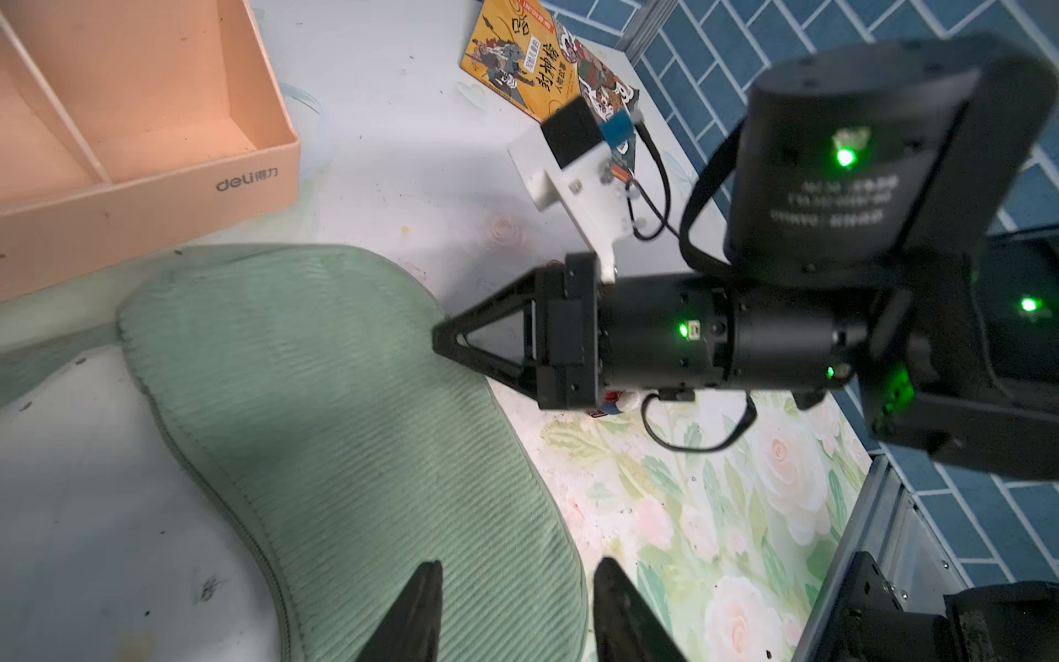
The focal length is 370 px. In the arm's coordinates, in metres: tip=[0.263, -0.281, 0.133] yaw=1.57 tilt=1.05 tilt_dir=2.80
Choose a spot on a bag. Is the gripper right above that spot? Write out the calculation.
Bag: pixel (343, 429)
Where the gripper would land: (408, 560)
Offset right in the image ≈ -0.038 m
Offset up in the image ≈ 0.056 m
Image right, in the arm's axes = (cos(yaw), sin(yaw)) = (cos(1.57), sin(1.57)) = (0.001, 1.000)
Image up, in the arm's axes = (-sin(yaw), cos(yaw)) = (-1.000, 0.001)
Move = offset right × image right + offset up × image up = -0.038 × (0.001, 1.000) + 0.056 × (-1.000, 0.001) = (-0.056, -0.038) m
New position = tip + move = (0.263, -0.281) + (-0.056, -0.038) = (0.207, -0.319) m
Length of the move = √((-0.056)² + (-0.038)²) = 0.068 m
Lined up (within 0.02 m)? 0.068 ≥ 0.02, so no
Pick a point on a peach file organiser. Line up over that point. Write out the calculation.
Peach file organiser: pixel (144, 144)
Where the gripper would land: (408, 560)
Offset right in the image ≈ -0.161 m
Offset up in the image ≈ 0.182 m
Image right, in the arm's axes = (cos(yaw), sin(yaw)) = (cos(1.57), sin(1.57)) = (0.001, 1.000)
Image up, in the arm's axes = (-sin(yaw), cos(yaw)) = (-1.000, 0.001)
Move = offset right × image right + offset up × image up = -0.161 × (0.001, 1.000) + 0.182 × (-1.000, 0.001) = (-0.182, -0.161) m
New position = tip + move = (0.263, -0.281) + (-0.182, -0.161) = (0.081, -0.442) m
Length of the move = √((-0.182)² + (-0.161)²) = 0.243 m
Lined up before moving (within 0.02 m)? 0.243 ≥ 0.02, so no
